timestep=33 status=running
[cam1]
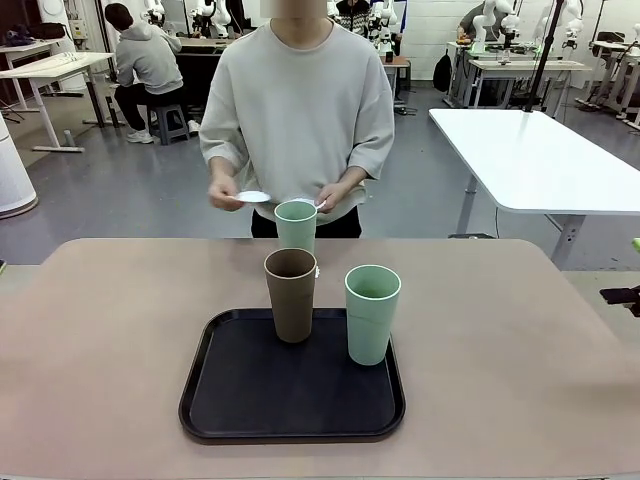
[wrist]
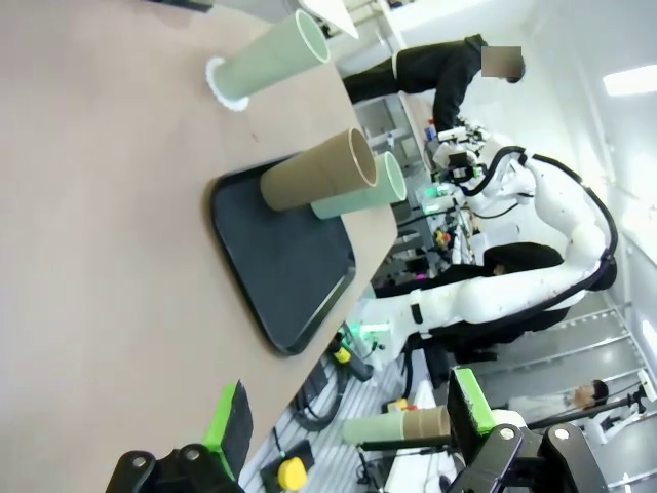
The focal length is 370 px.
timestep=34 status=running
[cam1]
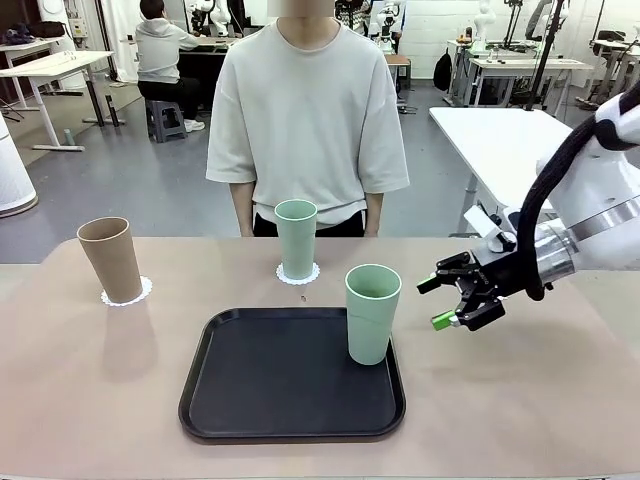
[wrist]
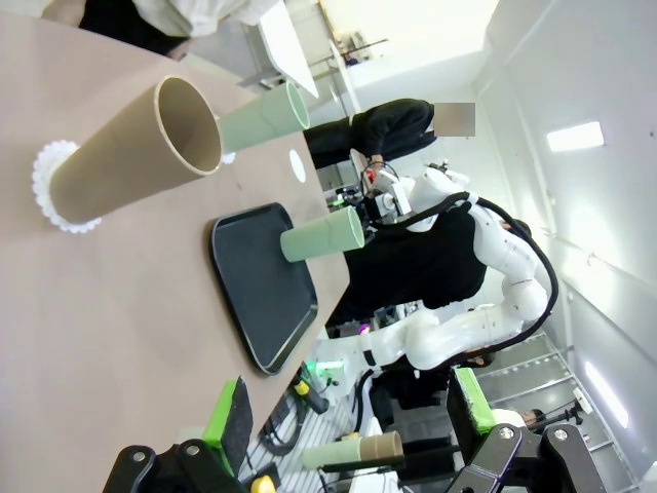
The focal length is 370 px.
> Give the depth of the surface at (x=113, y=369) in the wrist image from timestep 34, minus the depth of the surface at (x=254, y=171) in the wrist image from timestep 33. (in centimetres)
-21.8 cm.
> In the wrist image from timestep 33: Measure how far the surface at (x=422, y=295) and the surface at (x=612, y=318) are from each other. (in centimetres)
Approximately 396.1 cm.
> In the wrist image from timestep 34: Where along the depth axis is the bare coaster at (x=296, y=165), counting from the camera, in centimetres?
Approximately 103.1 cm.
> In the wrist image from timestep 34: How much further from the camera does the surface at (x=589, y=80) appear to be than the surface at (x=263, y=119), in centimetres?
Approximately 166.2 cm.
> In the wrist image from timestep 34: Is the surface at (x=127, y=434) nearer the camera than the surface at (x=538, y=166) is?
Yes.
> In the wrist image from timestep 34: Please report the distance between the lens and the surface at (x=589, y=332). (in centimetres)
Approximately 324.0 cm.
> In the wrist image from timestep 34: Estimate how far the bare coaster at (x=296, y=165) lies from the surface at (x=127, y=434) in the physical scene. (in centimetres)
Approximately 85.4 cm.
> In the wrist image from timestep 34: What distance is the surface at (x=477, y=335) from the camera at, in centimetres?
Approximately 98.6 cm.
